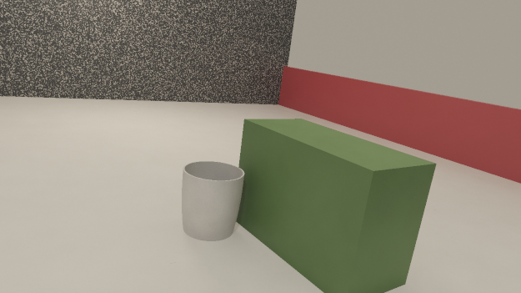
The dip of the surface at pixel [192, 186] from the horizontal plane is 89°.
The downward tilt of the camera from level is 14°.
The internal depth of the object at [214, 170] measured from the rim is 5.2 centimeters.
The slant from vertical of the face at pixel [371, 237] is 0°.
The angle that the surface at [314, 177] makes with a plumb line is 0°.
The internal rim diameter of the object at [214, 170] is 5.2 centimeters.
